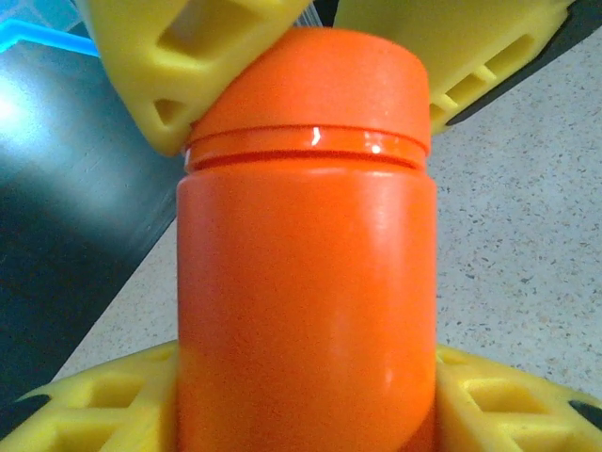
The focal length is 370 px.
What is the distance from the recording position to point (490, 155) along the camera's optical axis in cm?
30.6

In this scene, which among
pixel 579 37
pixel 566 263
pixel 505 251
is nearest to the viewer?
pixel 579 37

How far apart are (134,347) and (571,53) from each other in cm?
50.8

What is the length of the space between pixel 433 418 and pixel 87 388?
6.2cm

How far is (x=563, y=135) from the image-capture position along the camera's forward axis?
284mm

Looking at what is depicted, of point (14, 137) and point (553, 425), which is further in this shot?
point (14, 137)

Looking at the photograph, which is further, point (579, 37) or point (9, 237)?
point (9, 237)

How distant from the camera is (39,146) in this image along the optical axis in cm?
37.4

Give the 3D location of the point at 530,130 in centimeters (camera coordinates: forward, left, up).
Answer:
(30.3, -19.2, 7.9)

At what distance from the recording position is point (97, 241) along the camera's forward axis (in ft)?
1.387

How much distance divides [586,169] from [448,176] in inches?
3.73

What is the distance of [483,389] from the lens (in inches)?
2.62

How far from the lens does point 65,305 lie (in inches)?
15.73

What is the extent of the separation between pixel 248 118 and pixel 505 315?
0.222 metres

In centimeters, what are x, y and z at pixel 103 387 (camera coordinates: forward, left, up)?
(6.8, 3.7, -3.0)

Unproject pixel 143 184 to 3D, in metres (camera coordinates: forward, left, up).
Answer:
(0.461, 0.199, 0.052)

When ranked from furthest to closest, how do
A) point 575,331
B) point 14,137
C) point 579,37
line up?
point 14,137
point 575,331
point 579,37

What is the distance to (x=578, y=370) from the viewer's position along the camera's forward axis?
18.6 centimetres

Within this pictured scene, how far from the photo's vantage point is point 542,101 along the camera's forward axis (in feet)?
1.043

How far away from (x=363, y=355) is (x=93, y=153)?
44.8cm

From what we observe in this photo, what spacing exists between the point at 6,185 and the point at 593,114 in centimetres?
52.5

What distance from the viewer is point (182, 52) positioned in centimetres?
5.1

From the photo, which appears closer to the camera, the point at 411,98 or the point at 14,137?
the point at 411,98
